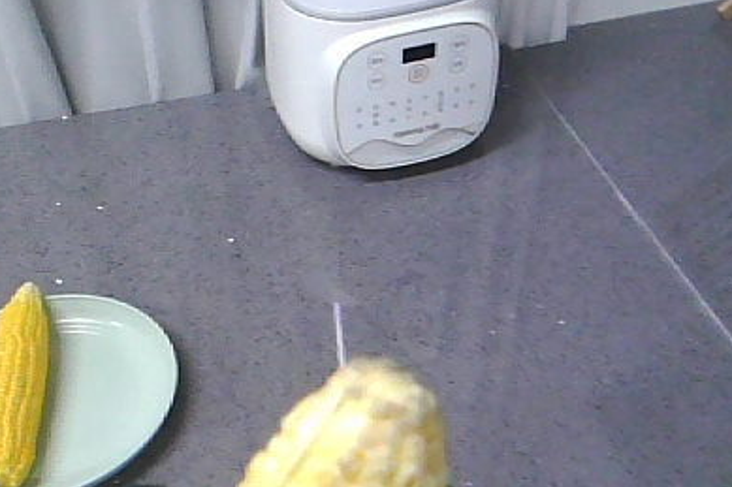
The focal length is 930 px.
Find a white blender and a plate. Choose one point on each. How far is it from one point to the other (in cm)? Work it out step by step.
White blender: at (382, 32), depth ≈ 76.8 cm
Plate: at (119, 395), depth ≈ 69.2 cm
Gap across the image ≈ 35.6 cm
Depth gap = 76.8 - 69.2 = 7.6 cm
Total distance = √(gap across the image² + depth gap²) = √(35.6² + 7.6²) = 36.4 cm
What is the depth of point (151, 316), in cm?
75.9
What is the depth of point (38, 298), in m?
0.72
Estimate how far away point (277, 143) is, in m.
0.92
